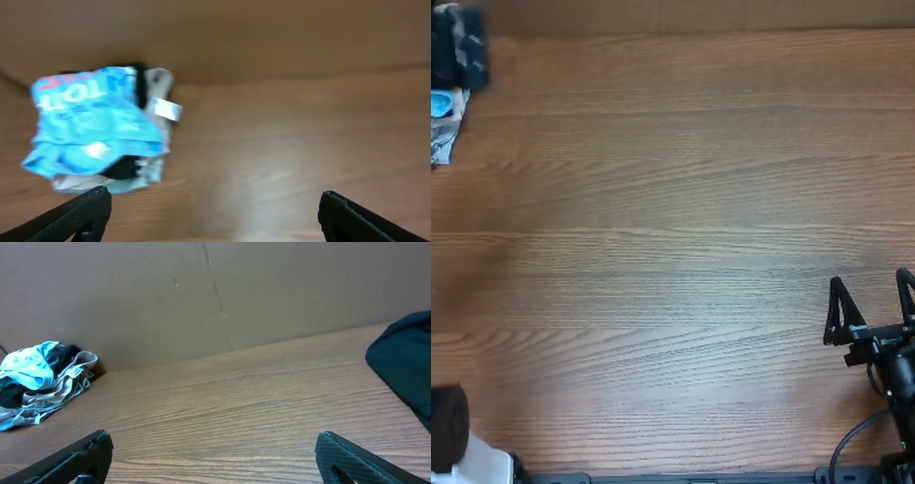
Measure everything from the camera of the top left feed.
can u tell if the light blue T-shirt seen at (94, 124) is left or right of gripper left
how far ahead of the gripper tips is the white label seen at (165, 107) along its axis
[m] 0.382
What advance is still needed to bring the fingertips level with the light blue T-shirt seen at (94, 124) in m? 0.282
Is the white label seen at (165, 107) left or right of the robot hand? left
